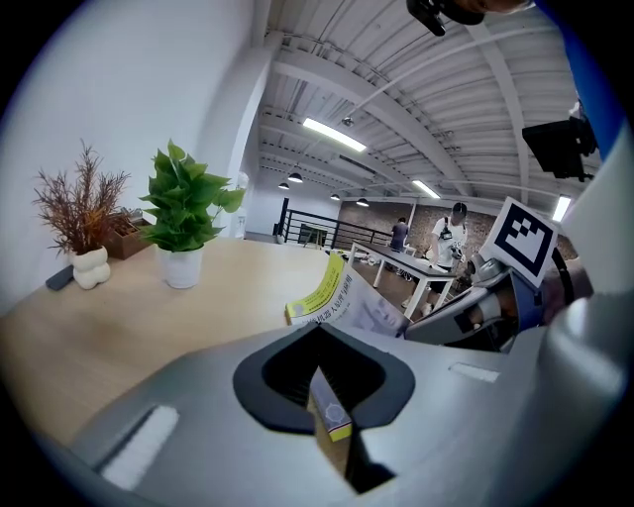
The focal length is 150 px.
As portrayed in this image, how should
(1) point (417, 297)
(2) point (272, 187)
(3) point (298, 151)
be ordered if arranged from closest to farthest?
(1) point (417, 297), (3) point (298, 151), (2) point (272, 187)

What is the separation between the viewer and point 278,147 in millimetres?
4012

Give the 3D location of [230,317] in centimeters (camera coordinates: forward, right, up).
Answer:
(24.6, -16.1, -13.2)

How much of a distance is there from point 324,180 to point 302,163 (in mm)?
1018

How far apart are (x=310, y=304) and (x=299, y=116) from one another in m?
3.554

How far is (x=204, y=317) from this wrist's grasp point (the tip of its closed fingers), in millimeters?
250

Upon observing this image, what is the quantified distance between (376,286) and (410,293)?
773mm

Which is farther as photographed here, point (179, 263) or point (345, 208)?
point (345, 208)

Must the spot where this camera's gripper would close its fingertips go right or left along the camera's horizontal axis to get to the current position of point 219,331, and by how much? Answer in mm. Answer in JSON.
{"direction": "left", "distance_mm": 169}

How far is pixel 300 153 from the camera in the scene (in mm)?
4222

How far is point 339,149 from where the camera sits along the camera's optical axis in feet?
10.160

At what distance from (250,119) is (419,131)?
8.041ft

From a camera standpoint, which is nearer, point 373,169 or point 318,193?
point 373,169

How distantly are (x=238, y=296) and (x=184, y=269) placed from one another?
13.2 centimetres

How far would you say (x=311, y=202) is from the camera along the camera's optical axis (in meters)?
5.093

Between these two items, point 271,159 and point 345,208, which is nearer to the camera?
point 271,159

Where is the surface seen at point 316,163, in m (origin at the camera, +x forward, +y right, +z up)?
(4.412, 0.039, 2.709)

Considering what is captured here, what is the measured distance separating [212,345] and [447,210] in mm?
5218

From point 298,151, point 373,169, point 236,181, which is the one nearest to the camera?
point 236,181

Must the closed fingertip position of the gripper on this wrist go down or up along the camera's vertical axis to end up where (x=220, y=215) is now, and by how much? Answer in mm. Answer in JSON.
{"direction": "up", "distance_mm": 332}

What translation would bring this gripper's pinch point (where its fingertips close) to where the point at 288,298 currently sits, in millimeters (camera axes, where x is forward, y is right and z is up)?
(248, -74, -73)

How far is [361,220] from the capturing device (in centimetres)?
534.8

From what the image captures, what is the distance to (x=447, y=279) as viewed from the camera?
120.3 centimetres

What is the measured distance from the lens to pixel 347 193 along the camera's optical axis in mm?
5104

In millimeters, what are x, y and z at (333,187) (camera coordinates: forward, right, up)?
(5267, 667, 2243)

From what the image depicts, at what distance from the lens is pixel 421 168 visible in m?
3.040

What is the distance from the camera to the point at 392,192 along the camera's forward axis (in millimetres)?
4829
